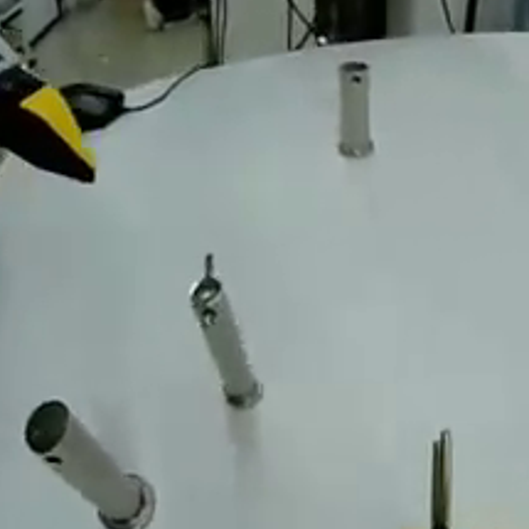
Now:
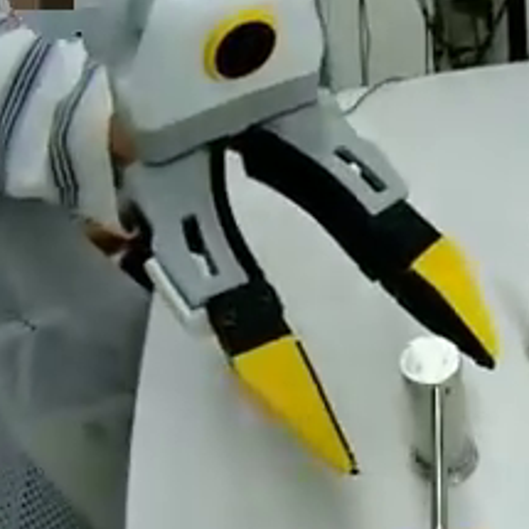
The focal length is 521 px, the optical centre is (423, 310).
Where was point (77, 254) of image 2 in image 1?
out of view
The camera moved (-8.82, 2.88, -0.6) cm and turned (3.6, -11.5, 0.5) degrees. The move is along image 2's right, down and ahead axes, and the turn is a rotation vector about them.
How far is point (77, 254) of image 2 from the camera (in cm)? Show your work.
Same point in image 1: out of view, so can't triangulate
Depth by eye ~ 26.6 cm
